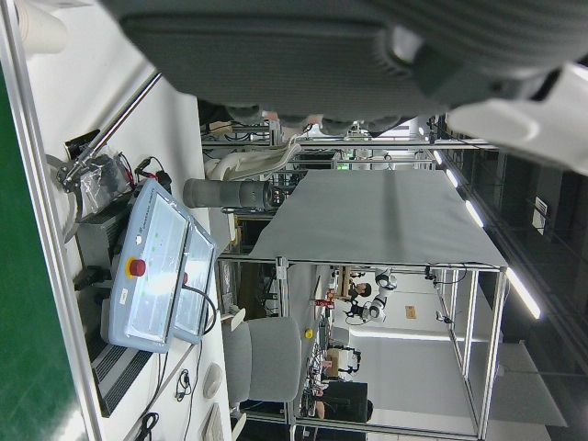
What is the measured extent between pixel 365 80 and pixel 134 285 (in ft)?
2.27

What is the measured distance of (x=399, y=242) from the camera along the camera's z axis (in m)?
2.29

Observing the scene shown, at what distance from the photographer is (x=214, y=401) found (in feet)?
4.41

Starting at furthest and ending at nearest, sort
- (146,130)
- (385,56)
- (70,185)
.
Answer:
1. (146,130)
2. (70,185)
3. (385,56)

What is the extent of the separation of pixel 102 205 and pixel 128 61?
0.28 metres

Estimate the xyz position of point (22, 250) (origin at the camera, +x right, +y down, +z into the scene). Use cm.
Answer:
(-18.7, 2.2, 29.1)

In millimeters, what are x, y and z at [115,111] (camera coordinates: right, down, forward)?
(-336, -200, 792)

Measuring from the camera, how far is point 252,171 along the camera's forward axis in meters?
1.90

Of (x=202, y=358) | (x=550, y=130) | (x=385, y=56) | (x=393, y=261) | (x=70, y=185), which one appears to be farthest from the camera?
(x=393, y=261)

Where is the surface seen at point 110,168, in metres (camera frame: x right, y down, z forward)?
(-0.338, -0.092, 0.777)

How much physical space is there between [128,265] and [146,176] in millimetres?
278

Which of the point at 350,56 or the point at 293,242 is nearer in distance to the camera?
the point at 350,56

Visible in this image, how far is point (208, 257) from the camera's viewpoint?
104.2 cm

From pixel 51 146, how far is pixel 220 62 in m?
0.69

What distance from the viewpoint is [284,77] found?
83mm

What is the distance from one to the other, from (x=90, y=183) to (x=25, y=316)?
18.82 inches

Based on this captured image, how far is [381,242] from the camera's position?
2.29 m

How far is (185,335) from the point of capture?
0.95m

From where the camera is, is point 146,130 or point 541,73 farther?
point 146,130

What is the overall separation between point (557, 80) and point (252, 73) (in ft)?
0.20

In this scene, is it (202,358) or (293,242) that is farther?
(293,242)

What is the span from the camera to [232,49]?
3.02 inches

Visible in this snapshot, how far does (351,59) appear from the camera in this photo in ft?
0.25
